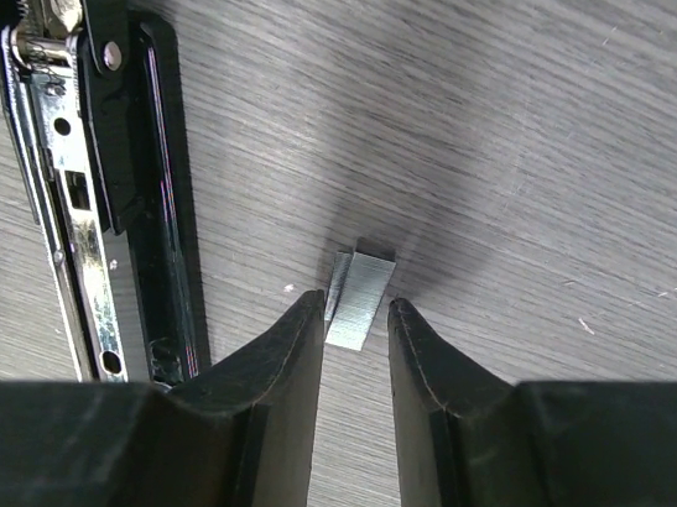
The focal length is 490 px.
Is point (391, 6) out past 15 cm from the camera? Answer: no
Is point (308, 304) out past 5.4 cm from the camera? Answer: yes
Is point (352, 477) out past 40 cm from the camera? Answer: no
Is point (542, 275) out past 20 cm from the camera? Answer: no
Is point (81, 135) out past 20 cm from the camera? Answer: no
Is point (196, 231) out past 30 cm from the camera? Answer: no
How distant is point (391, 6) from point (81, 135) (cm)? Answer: 8 cm
